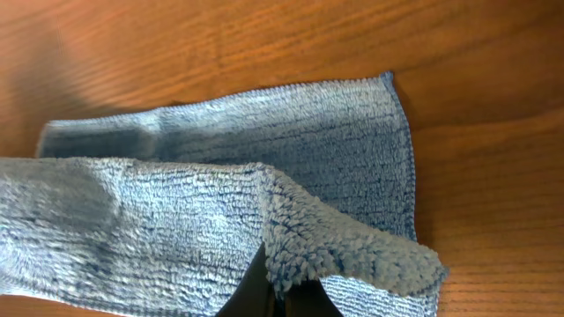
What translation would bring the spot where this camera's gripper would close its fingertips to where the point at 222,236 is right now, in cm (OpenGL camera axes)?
(-3.0, -0.8, -5.9)

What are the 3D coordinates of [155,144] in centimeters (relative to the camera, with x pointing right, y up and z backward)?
(-8.5, 0.9, -19.7)

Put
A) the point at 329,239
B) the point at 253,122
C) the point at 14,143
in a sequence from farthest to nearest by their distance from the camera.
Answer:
1. the point at 14,143
2. the point at 253,122
3. the point at 329,239

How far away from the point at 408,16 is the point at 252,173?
0.366 ft

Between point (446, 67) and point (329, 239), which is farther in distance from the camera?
point (446, 67)

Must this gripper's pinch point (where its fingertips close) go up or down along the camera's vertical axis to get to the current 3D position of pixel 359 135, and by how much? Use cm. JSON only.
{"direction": "up", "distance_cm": 4.6}

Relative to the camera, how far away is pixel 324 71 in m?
0.16

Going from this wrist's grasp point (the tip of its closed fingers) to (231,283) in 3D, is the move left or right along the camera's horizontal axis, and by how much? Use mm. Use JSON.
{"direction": "left", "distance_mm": 26}

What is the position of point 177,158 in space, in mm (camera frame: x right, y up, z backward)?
(-67, -1, -189)

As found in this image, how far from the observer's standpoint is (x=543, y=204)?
11.5cm

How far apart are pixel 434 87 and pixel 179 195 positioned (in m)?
0.14

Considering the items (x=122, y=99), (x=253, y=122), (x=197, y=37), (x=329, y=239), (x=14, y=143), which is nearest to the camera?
(x=329, y=239)

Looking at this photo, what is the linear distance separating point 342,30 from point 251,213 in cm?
11.0

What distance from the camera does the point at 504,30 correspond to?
0.417ft

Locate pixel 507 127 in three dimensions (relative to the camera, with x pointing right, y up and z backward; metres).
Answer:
(0.099, 0.013, -0.123)

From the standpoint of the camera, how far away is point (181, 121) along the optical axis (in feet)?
0.62

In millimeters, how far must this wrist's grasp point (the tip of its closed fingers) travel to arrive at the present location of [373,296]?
65

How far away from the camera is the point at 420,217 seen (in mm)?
132

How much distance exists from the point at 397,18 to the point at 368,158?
74 millimetres

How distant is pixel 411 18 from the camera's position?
0.14 meters

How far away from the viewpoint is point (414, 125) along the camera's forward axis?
0.450 ft

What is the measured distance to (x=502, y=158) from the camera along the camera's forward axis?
0.12 m

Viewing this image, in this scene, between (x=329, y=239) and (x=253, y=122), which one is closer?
(x=329, y=239)

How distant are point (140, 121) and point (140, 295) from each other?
4.51 inches

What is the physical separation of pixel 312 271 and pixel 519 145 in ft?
0.37

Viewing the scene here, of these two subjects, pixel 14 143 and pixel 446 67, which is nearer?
pixel 446 67

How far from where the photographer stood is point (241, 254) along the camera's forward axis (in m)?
0.15
